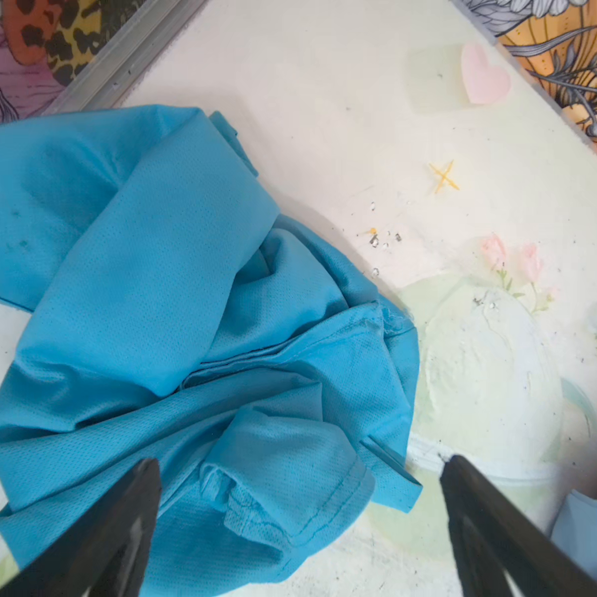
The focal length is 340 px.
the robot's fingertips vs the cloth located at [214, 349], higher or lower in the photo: lower
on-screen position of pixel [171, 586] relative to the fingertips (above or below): below
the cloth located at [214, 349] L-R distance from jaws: left by 1.7 inches
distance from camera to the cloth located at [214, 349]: 6.5 inches
